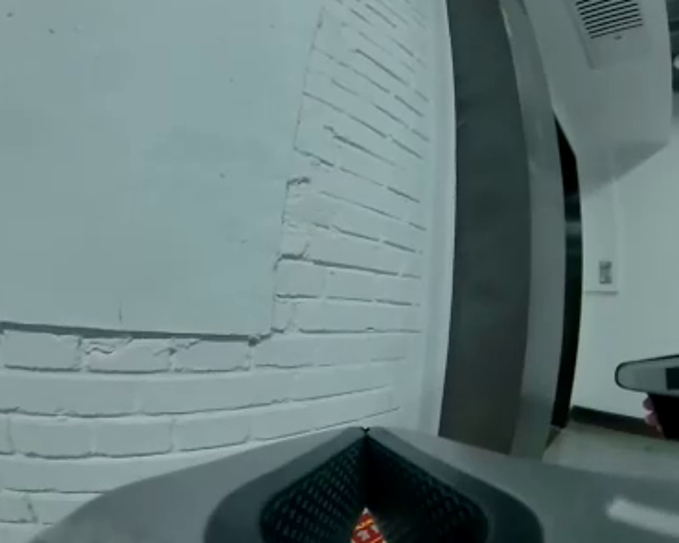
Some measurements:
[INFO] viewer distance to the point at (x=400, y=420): 61.1 cm
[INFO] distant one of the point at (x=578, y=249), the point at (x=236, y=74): The point at (x=578, y=249)
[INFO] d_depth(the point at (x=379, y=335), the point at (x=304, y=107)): 10.4 cm
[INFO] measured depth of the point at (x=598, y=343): 185.7 cm
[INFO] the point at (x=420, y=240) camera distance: 64.9 cm
